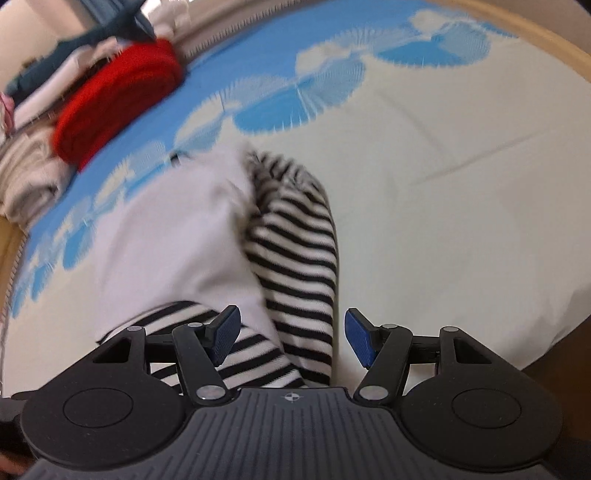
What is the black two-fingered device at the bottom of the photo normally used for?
It is used for gripping and picking up objects.
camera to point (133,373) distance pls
The distance between the lens and point (133,373) is 5.8 cm.
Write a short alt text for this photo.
A black robot gripper reaches toward a striped garment on a cream and blue sheet, with piles of folded fabric behind.
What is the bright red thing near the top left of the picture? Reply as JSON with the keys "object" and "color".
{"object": "folded fabric item", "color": "red"}
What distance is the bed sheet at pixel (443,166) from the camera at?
The camera's distance to the bed sheet at pixel (443,166) comes out to 24.7 cm.
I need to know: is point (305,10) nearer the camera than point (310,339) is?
No.
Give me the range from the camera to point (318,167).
The camera sees point (318,167) at a depth of 31.8 cm.
